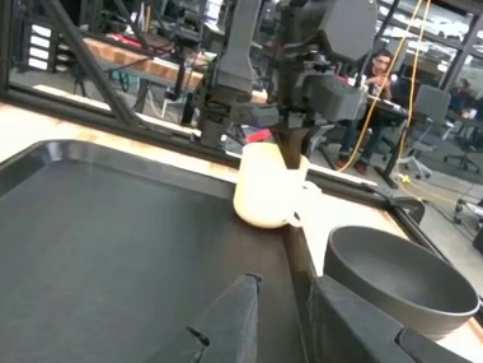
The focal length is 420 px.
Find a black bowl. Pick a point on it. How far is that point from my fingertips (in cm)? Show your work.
Where the fingertips would meet: pixel (292, 300), depth ≈ 10.9 cm
Black bowl: pixel (380, 266), depth ≈ 46.7 cm
Forward = object depth − fingertip depth = 46.7 − 10.9 = 35.8 cm
Right of the fingertips ≈ 13.4 cm
Down from the fingertips ≈ 2.3 cm
Straight-line distance = √(forward² + right² + down²) = √(35.8² + 13.4² + 2.3²) = 38.3 cm
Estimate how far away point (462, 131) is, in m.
4.15
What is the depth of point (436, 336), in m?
0.36
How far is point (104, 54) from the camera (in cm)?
157.8
